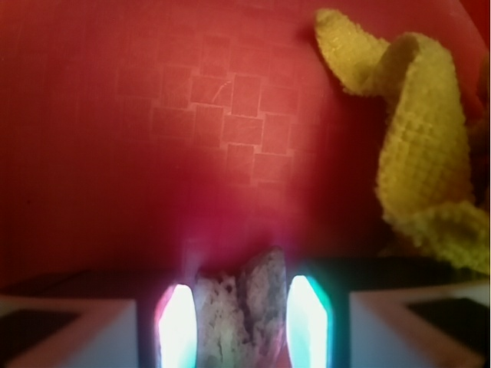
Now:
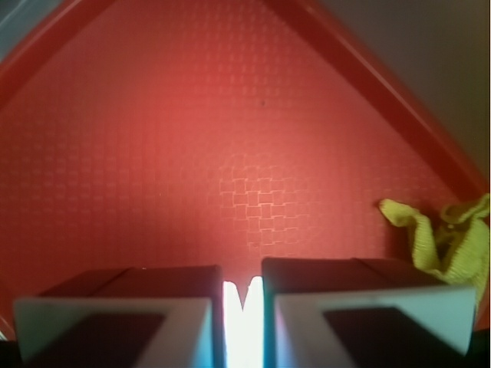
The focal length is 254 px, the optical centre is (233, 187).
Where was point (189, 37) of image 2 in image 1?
out of view
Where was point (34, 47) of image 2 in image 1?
out of view
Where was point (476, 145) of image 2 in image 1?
out of view
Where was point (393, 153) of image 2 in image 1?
out of view
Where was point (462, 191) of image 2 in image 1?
out of view
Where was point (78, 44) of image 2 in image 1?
out of view
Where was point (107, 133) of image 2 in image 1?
out of view
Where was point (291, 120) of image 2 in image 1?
out of view
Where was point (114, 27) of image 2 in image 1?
out of view
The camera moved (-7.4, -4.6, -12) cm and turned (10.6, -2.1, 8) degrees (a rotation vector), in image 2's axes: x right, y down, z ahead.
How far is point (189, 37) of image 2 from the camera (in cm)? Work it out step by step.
Match in image 1: out of view, so can't triangulate
Depth by eye ≈ 16.9 cm
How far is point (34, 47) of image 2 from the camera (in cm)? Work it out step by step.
Match in image 1: out of view, so can't triangulate
Depth by eye ≈ 14.8 cm
